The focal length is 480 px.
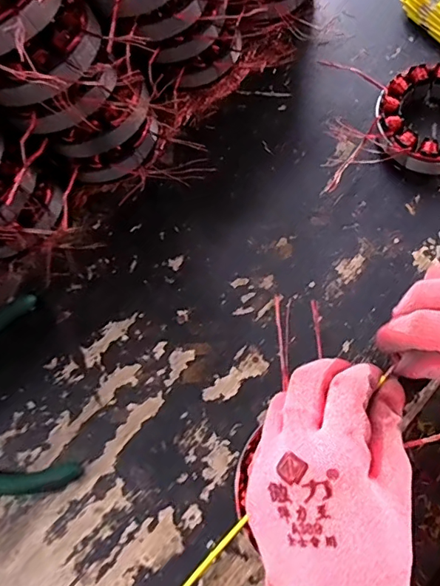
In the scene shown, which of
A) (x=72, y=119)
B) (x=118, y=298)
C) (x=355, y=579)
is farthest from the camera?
(x=118, y=298)

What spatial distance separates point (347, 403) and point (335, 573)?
0.227 feet

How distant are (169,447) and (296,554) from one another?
0.122 metres

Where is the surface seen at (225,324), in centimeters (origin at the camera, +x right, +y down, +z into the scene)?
(0.7, 1.9, 34.9)

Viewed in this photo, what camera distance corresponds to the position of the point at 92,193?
40.3 cm

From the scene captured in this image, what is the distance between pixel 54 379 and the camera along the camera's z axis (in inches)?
14.43

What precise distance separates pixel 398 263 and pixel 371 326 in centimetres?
5.1

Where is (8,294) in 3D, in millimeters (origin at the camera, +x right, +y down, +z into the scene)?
(-152, -4, 392)

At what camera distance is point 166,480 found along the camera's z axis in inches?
12.96

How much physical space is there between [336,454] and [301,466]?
0.69 inches

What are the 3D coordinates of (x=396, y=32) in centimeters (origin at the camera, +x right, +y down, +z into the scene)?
(15.6, -23.2, 38.1)

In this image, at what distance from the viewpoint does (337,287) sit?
337mm

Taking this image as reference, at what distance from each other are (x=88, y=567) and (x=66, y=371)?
0.118 metres

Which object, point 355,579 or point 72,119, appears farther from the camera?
point 72,119

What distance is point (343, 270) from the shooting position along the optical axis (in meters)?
0.340

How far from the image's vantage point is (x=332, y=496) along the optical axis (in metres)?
0.222

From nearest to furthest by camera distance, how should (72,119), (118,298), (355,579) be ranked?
1. (355,579)
2. (72,119)
3. (118,298)

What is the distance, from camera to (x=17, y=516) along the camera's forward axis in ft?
1.128

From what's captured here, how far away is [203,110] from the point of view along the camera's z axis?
0.403 meters

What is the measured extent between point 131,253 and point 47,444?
13.8cm

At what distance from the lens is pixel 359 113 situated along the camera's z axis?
371 millimetres

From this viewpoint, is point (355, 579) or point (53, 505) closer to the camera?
point (355, 579)

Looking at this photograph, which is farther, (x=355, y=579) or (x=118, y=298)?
(x=118, y=298)
